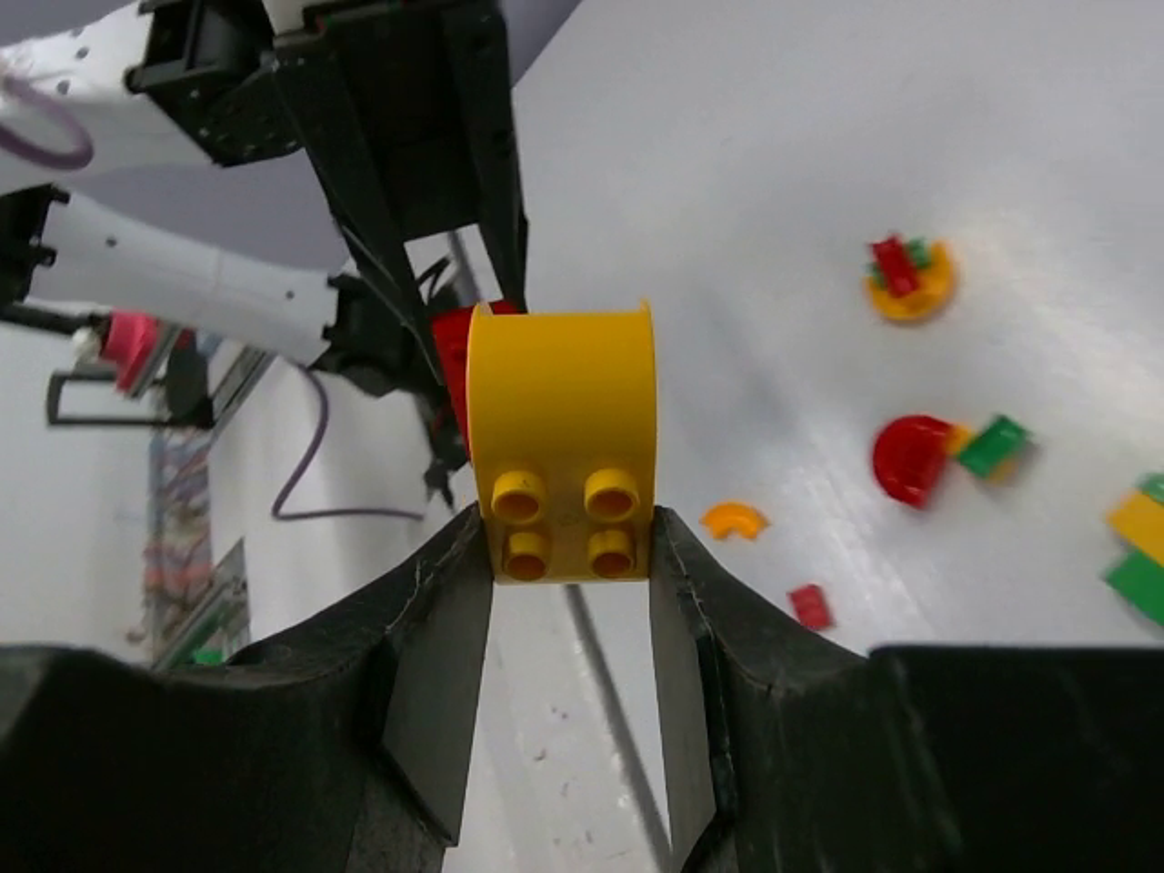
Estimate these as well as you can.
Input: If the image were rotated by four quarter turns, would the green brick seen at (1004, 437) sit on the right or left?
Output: Right
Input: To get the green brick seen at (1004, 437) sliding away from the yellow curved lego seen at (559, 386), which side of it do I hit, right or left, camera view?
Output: Left
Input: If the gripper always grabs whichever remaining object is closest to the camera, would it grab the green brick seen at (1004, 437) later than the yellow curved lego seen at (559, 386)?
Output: Yes
